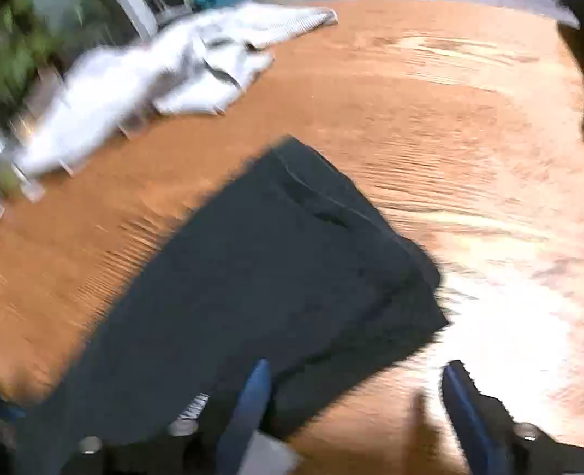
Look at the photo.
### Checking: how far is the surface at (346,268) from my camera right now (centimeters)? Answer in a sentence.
The depth of the surface at (346,268) is 17.7 cm.

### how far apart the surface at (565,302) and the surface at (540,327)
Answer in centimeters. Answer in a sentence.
The surface at (565,302) and the surface at (540,327) sit about 2.3 cm from each other.

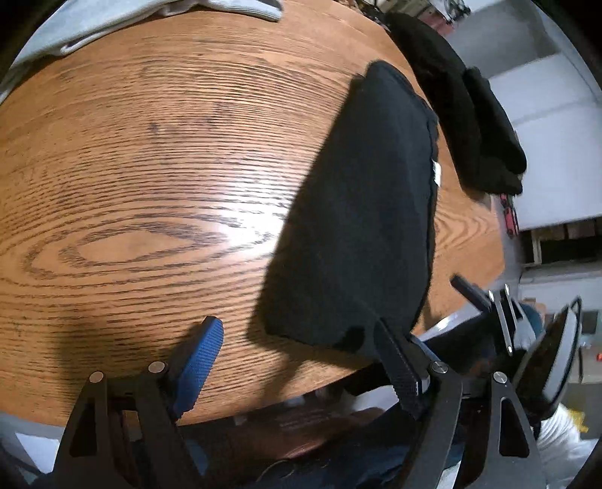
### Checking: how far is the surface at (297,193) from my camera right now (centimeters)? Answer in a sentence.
The depth of the surface at (297,193) is 19.7 cm.

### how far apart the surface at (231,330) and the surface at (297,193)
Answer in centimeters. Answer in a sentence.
The surface at (231,330) and the surface at (297,193) sit about 12.5 cm from each other.

